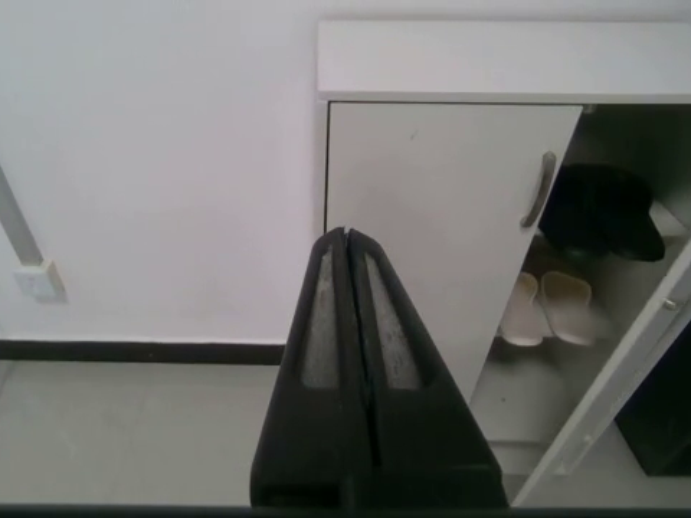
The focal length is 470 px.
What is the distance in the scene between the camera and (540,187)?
1.456ft

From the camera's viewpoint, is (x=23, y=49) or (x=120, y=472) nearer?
(x=23, y=49)

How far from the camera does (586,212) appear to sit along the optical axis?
56.4cm

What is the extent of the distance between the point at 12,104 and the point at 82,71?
4.60 inches

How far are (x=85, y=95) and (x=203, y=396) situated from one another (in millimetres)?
566

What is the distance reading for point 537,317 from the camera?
68.7 centimetres

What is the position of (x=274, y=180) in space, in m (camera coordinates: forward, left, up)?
(0.692, 0.107, 0.116)

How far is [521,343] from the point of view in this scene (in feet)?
2.13

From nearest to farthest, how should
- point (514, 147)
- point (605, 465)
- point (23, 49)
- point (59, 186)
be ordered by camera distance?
1. point (514, 147)
2. point (23, 49)
3. point (59, 186)
4. point (605, 465)

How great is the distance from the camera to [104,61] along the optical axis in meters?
0.57

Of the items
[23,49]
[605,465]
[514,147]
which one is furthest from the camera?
[605,465]

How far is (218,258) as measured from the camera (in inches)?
30.72

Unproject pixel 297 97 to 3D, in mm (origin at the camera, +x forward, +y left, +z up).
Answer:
(617, 65, 212)

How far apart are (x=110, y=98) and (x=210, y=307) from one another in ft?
1.30

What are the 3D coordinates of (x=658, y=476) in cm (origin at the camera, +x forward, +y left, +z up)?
(85.2, -54.0, -37.9)

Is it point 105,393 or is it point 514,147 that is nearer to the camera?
point 514,147

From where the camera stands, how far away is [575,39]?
1.725ft

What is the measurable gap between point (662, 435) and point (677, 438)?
0.03 metres

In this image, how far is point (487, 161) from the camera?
427 millimetres

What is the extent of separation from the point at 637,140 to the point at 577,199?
0.17 meters

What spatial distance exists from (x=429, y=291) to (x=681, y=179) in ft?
1.09

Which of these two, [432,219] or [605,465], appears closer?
[432,219]

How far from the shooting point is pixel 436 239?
0.48 metres
